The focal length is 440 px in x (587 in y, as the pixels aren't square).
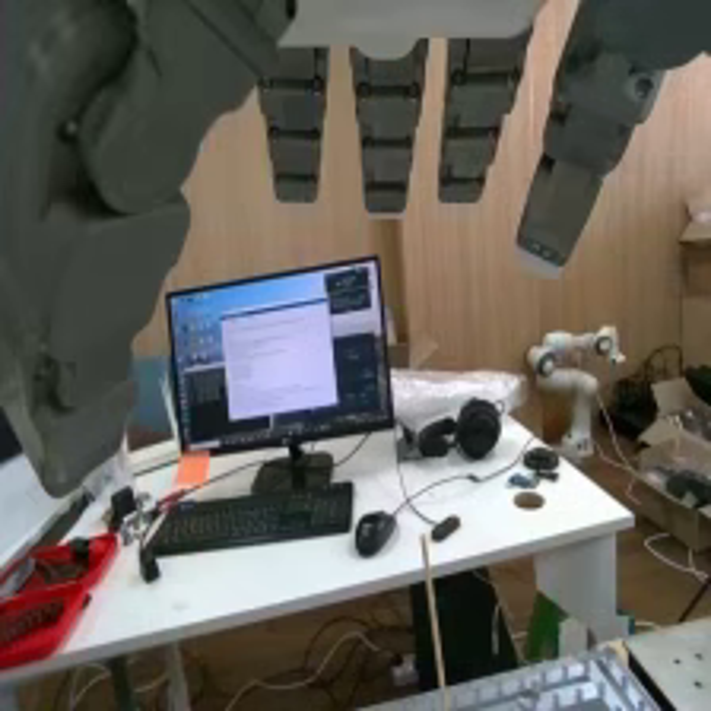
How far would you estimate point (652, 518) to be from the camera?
2.077 m

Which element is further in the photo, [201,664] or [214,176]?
[214,176]

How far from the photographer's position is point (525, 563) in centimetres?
196.4

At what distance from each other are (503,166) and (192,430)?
2.249 meters

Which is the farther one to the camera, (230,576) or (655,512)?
(655,512)

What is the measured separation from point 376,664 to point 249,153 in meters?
2.216

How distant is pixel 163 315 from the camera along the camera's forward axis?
2691mm

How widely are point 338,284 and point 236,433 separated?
37.7 cm

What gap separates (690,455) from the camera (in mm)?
1981

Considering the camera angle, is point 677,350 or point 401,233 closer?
point 401,233

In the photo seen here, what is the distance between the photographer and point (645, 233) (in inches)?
114.27

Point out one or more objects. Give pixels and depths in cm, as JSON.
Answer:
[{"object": "white side table", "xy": [255, 582], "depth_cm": 78.3}]

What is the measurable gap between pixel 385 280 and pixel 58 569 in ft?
7.304

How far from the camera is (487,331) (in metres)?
2.728

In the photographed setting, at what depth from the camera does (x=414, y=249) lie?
2.623m

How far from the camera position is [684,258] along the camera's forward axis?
2.942m

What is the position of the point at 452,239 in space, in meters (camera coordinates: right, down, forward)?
(0.558, -0.524, 2.643)

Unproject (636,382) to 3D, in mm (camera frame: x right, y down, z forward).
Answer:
(1916, 149, 2997)
